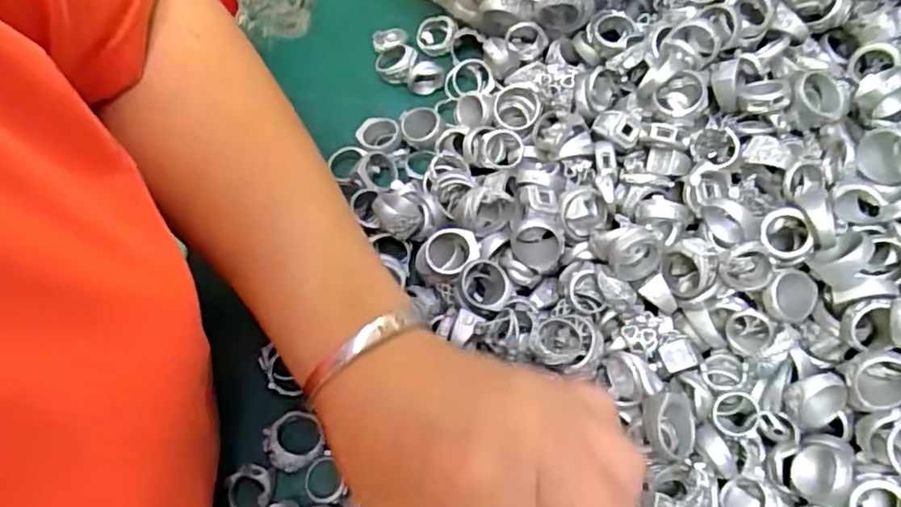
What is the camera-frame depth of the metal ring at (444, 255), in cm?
31.5
